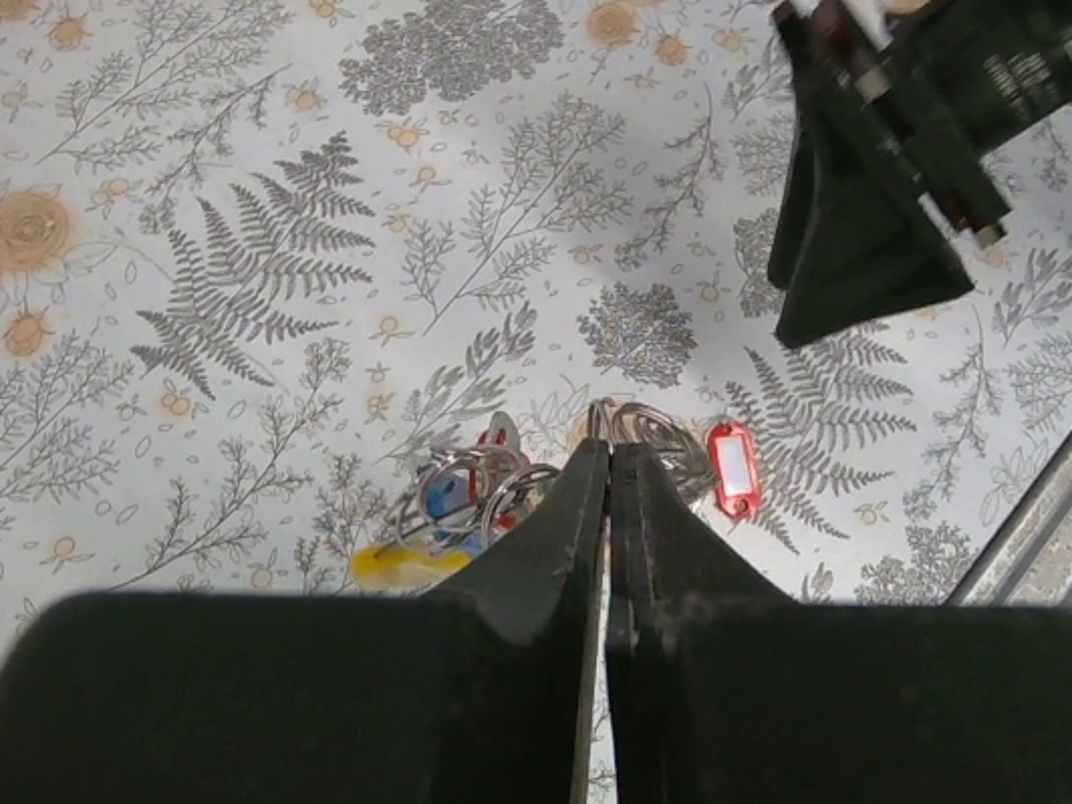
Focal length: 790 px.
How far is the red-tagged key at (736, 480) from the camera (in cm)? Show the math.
Physical size: about 5.0 cm
Opposite edges: (727, 421), (743, 518)
Size in the image = sqrt((743 - 727)^2 + (518 - 421)^2) = 98 px
Depth = focal length * physical size / size in the image = 790 * 5.0 / 98 = 40.3 cm
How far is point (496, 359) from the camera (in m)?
0.40
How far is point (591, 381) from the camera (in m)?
0.41
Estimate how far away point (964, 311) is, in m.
0.45
